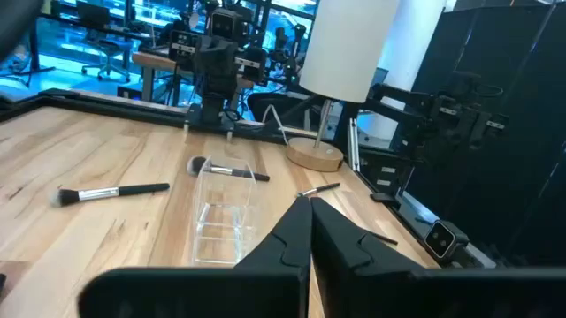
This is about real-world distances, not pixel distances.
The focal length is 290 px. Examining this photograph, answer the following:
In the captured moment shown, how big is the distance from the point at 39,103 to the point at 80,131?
161mm

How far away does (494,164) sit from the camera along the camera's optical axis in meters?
2.079

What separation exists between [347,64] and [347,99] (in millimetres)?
73

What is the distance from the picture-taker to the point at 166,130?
693 millimetres

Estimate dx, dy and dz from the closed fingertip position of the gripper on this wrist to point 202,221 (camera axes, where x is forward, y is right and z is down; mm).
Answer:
(294, -125, 65)

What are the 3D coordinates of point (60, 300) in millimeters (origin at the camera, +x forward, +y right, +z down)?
(251, -198, 123)

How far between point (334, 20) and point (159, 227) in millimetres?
491

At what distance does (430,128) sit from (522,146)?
5.233ft

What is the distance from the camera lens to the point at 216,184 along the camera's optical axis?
0.510 meters

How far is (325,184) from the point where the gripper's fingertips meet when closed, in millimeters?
518

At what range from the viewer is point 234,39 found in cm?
57.3

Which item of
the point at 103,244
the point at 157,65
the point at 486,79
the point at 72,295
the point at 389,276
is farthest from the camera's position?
the point at 486,79

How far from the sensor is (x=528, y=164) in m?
1.874

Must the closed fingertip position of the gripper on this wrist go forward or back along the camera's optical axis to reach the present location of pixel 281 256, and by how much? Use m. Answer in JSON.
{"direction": "back", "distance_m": 0.047}

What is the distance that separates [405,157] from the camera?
0.886m

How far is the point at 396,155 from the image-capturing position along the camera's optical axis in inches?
34.76

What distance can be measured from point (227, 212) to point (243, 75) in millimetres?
287

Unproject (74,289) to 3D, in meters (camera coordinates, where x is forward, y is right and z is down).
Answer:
(0.263, -0.195, 0.119)

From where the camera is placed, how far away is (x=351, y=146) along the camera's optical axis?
30.48 inches

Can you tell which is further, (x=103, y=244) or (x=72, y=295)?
(x=103, y=244)

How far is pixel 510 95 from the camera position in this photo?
6.591 ft

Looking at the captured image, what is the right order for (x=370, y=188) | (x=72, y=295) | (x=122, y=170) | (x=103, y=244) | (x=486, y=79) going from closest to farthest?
1. (x=72, y=295)
2. (x=103, y=244)
3. (x=122, y=170)
4. (x=370, y=188)
5. (x=486, y=79)

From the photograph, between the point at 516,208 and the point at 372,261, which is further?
the point at 516,208

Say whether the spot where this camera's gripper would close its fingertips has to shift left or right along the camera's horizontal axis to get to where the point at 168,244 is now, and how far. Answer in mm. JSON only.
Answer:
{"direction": "left", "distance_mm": 151}

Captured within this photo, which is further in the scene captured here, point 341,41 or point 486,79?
point 486,79

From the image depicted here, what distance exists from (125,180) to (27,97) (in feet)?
1.287

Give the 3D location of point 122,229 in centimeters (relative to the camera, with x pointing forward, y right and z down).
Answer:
(34.9, -19.9, 8.3)
